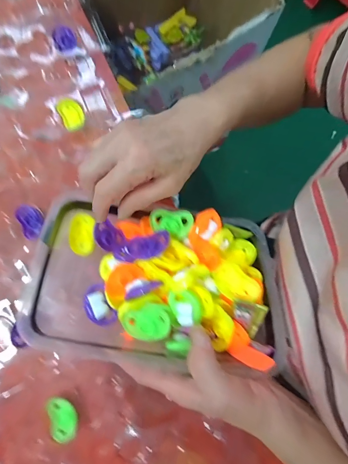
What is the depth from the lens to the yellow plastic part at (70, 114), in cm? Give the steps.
Edges: (63, 98), (79, 130)
True size across the line of sight ≈ 5.3 cm
Apparent size = sqrt((79 - 63)^2 + (130 - 98)^2) = 36 px
Focal length ≈ 250 px
Distance from the camera = focal length * true size / apparent size = 250 * 5.3 / 36 = 36.8 cm
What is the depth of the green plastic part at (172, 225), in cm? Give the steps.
Edges: (150, 222), (194, 222)
True size across the line of sight ≈ 4.8 cm
Apparent size = 194 - 150 = 44 px
Distance from the camera = focal length * true size / apparent size = 250 * 4.8 / 44 = 27.3 cm
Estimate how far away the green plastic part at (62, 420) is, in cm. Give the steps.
Edges: (58, 396), (66, 443)
True size across the line of sight ≈ 5.7 cm
Apparent size = sqrt((66 - 58)^2 + (443 - 396)^2) = 48 px
Distance from the camera = focal length * true size / apparent size = 250 * 5.7 / 48 = 29.7 cm
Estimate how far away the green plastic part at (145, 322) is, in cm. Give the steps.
Edges: (120, 321), (172, 321)
True size across the line of sight ≈ 4.9 cm
Apparent size = 172 - 120 = 52 px
Distance from the camera = focal length * true size / apparent size = 250 * 4.9 / 52 = 23.6 cm
